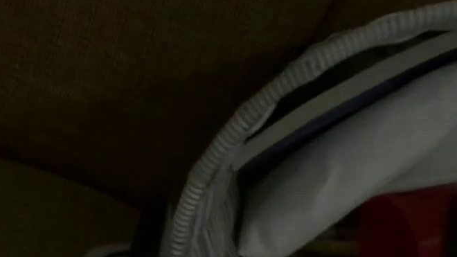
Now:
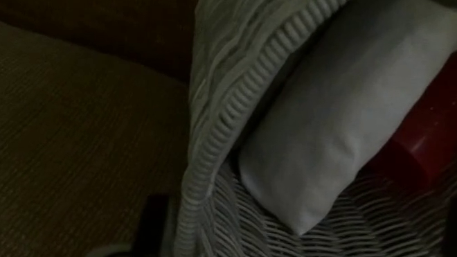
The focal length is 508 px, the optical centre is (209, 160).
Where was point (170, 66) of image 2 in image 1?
[52, 166]
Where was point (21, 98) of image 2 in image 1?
out of view
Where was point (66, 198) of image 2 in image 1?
out of view
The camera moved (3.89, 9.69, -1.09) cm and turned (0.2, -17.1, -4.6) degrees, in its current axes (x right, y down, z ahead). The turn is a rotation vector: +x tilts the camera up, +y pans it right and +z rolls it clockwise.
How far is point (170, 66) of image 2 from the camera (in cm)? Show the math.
In image 1: (52, 166)
Lens distortion: small
Without the rotation = (52, 166) rotated by (-0.2, 17.1, 4.6) degrees = (208, 161)
Disparity in y = 161 − 66 = 95 px
Pixels from centre = 161 − 160 = 1 px
Depth = (focal length × move down − pixels from centre × move ahead) ÷ disparity = (508 × 9.69 − 1 × (-1.09)) ÷ 95 = (4922.52 − (-1.09)) ÷ 95 = 4923.61 ÷ 95 = 51.8 cm
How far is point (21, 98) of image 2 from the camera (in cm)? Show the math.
In image 1: out of view, so can't triangulate
Depth by eye ≈ 39.1 cm
